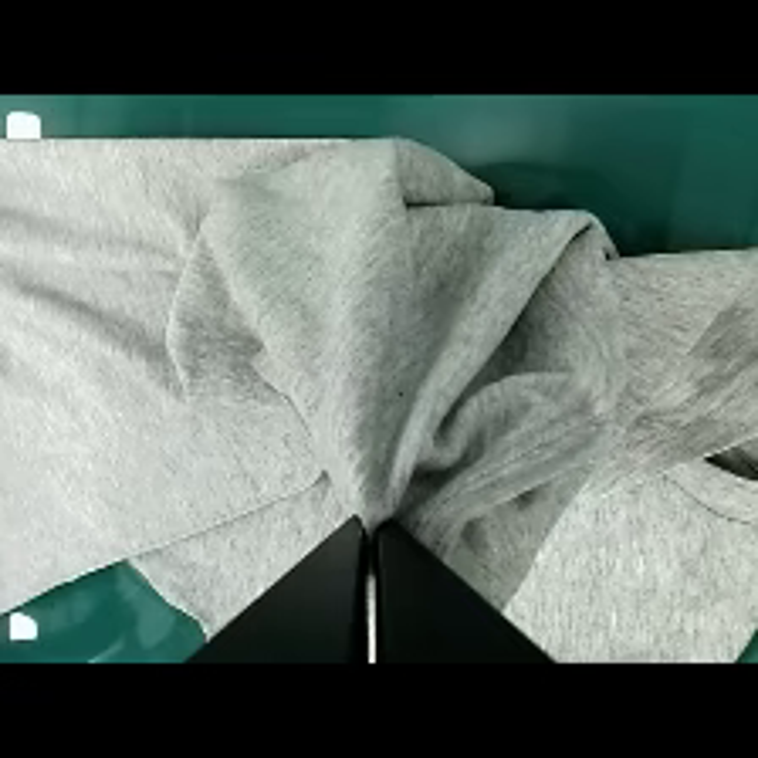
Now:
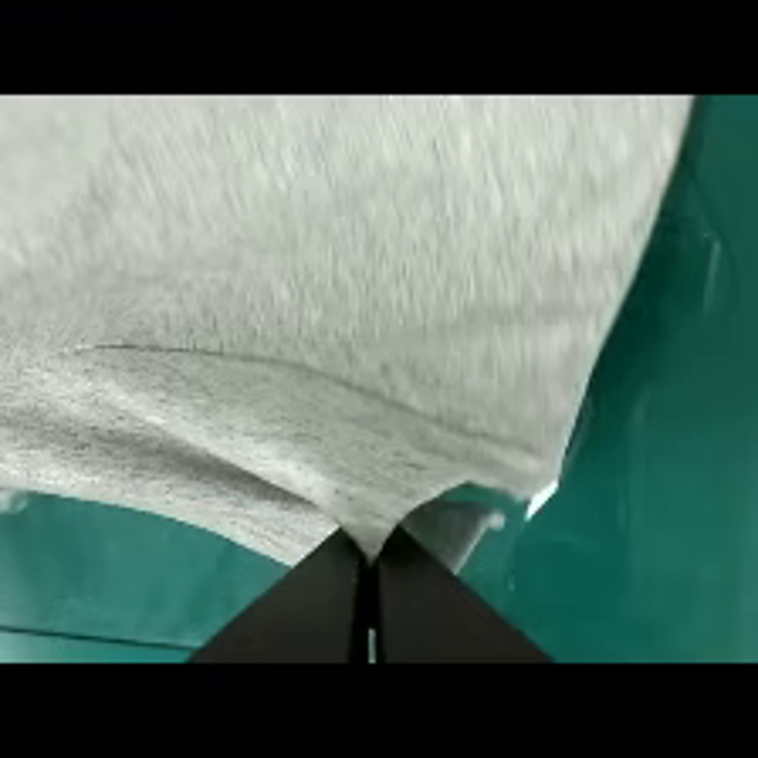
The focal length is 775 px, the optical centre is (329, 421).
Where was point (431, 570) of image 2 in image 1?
on the gripper
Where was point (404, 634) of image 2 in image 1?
on the gripper
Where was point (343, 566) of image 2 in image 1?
on the gripper
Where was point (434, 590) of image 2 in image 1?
on the gripper
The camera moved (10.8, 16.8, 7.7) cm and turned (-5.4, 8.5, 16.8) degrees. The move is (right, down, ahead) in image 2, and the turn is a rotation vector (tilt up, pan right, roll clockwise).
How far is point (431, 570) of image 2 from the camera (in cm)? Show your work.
In image 1: it moves with the camera, so can't triangulate
Estimated depth ≈ 13.4 cm
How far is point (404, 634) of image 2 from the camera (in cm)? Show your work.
In image 1: it moves with the camera, so can't triangulate
Estimated depth ≈ 11.1 cm
